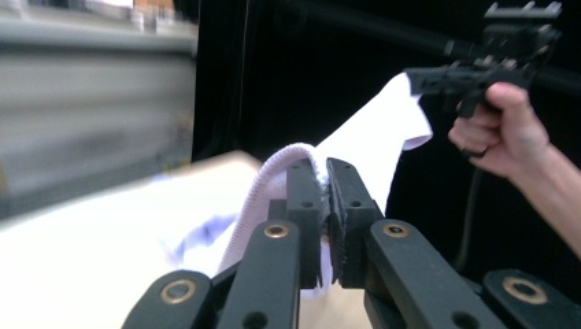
Q1. Say which is nearer to the lens: the point at <404, 59> or the point at <174, 156>.
(a) the point at <174, 156> (b) the point at <404, 59>
A1. (b) the point at <404, 59>

Q2. how far away is the point at <493, 43> from the camera in this shot
(a) 0.5 metres (b) 0.3 metres (c) 0.7 metres (d) 0.2 metres
A2. (b) 0.3 metres

Q3. Depth of the point at <171, 144> from the viewer?
(a) 1.4 metres (b) 3.0 metres (c) 4.3 metres (d) 2.0 metres
A3. (d) 2.0 metres

